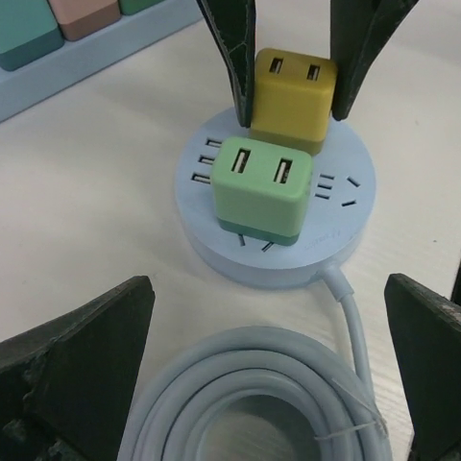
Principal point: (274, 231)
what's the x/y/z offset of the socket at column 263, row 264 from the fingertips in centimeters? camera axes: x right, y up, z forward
[-0.3, 0.3, 4.9]

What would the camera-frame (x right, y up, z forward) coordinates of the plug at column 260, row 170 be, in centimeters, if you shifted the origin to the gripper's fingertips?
[-0.4, 4.3, 1.9]

